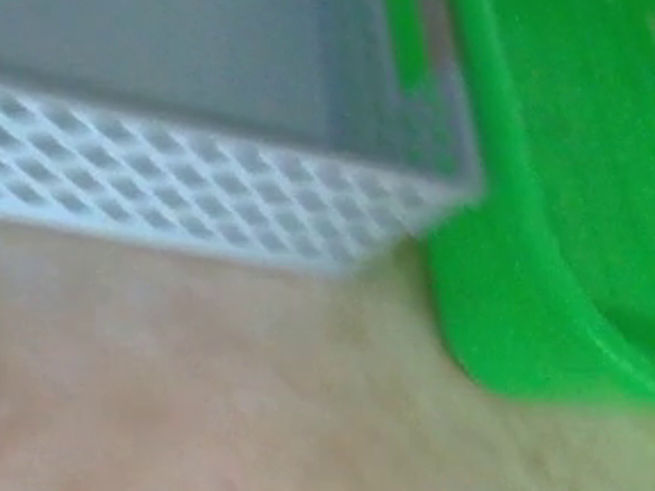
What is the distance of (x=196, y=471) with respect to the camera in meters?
0.30

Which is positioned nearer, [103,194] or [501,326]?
[103,194]

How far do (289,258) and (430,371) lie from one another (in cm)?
7.8

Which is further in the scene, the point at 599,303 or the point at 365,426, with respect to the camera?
the point at 599,303

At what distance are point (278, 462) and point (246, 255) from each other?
7.7 cm

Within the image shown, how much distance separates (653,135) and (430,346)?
0.24 metres

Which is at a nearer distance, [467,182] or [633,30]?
[467,182]

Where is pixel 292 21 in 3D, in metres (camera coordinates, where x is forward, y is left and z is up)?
(0.425, 0.017, 0.107)

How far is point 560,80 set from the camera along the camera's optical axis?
51.3cm

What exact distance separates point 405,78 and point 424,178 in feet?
0.25

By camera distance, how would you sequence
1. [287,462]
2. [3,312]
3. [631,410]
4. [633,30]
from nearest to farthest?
[3,312] < [287,462] < [631,410] < [633,30]

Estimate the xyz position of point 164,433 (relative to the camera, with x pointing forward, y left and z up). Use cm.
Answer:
(30.0, 5.4, -6.3)

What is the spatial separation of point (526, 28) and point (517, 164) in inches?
9.71

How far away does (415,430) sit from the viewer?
0.35 m

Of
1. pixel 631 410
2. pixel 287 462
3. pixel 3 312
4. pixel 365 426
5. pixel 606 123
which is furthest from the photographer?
pixel 606 123

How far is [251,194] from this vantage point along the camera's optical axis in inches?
11.69

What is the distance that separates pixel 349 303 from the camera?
0.36 metres

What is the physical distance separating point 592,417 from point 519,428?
45 millimetres

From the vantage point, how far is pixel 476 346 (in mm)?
355

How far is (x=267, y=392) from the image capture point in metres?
0.33

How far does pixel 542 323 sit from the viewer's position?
0.31m

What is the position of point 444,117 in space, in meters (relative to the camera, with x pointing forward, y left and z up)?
(0.330, -0.043, 0.047)

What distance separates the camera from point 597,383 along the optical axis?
0.33 meters
